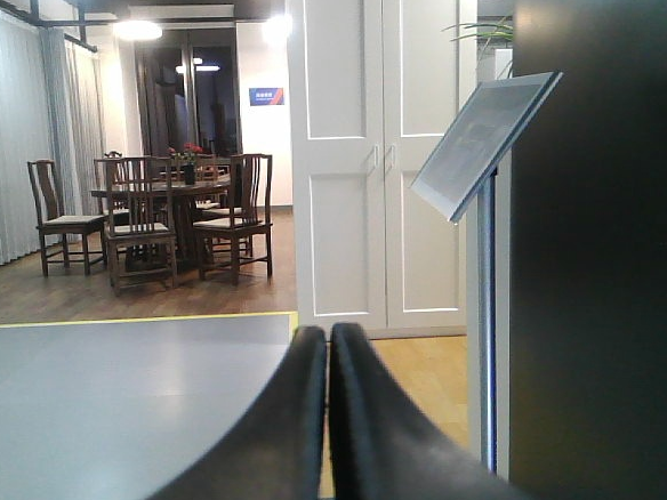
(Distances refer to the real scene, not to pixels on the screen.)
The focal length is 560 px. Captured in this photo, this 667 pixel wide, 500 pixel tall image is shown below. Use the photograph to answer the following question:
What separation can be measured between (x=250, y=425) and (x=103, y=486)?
2092 millimetres

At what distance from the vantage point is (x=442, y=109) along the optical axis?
9.162 ft

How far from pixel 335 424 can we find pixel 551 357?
3.327 ft

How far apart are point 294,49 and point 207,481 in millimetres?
2819

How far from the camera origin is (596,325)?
2.810ft

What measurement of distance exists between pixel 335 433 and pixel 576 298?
35.40 inches

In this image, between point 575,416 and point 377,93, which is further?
point 377,93

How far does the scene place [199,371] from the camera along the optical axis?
108.53 inches

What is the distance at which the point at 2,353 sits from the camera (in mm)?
3176

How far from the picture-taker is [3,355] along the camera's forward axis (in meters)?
3.153

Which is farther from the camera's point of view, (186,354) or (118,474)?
(186,354)

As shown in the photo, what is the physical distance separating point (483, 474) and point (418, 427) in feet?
0.045

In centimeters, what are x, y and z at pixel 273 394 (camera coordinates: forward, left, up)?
(8.9, 0.9, -2.3)

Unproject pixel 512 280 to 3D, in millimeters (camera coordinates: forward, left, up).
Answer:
(1185, -373, -63)

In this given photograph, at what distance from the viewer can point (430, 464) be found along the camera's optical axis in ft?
0.230

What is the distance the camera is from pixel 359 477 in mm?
70

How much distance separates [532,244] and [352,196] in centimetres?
183.5

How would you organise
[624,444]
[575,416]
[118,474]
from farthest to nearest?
[118,474], [575,416], [624,444]

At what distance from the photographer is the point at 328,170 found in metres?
2.834

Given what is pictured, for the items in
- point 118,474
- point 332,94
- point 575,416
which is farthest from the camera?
point 332,94

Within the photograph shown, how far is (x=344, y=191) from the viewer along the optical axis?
286.1 centimetres

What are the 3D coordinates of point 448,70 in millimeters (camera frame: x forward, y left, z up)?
(2760, -568, 892)
